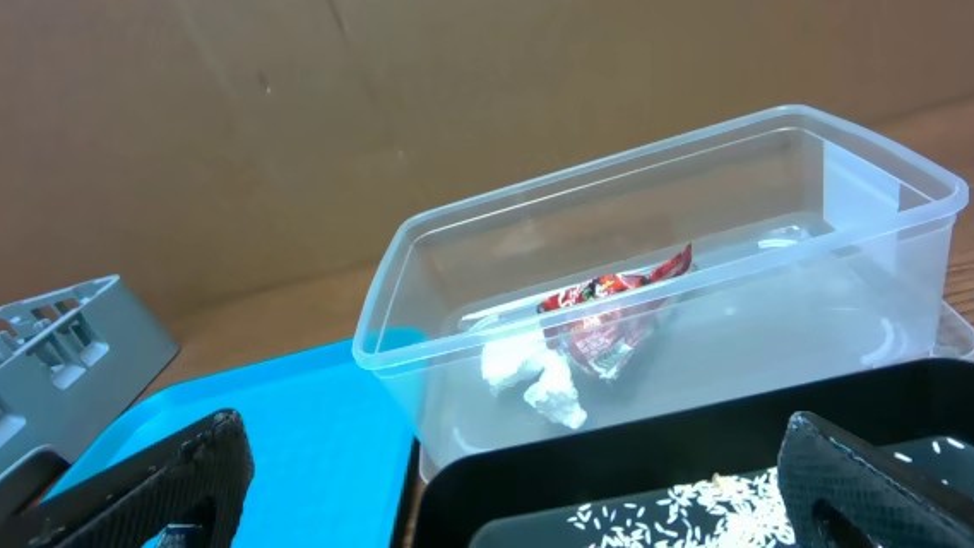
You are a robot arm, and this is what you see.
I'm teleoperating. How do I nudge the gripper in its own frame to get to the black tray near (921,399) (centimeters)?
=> 19.1 to the right, then 10.5 down, then 13.2 forward
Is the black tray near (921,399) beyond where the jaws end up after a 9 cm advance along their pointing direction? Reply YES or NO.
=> YES.
